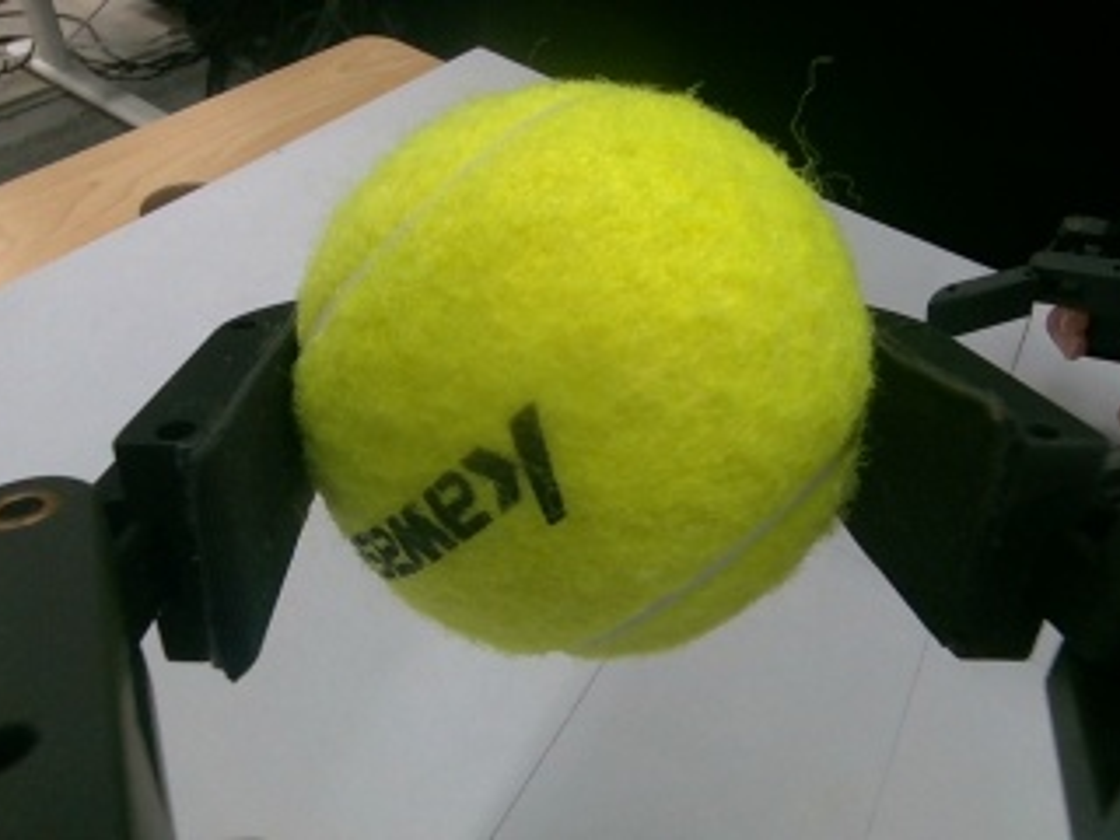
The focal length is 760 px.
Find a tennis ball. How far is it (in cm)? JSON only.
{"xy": [582, 372], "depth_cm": 7.5}
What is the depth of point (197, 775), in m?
0.212
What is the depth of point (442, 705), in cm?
23.5
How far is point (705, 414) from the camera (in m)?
0.076
